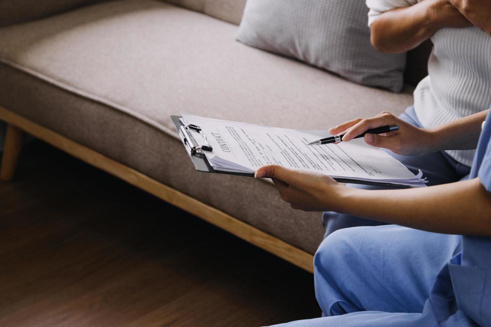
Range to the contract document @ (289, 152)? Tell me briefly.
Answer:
1.27 m or so.
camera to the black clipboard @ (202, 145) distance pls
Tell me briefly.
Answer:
About 1.21 m.
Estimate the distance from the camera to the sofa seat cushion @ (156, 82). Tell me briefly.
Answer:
Close to 1.90 m.
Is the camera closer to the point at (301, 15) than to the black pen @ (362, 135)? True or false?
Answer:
false
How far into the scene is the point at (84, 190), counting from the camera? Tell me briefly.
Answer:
It's roughly 2.22 m from the lens.
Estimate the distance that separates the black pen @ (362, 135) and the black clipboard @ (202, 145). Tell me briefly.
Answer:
Approximately 0.23 m.
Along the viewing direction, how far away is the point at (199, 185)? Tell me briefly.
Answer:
Close to 1.76 m.
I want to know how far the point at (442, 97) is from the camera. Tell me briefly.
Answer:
Roughly 1.54 m.
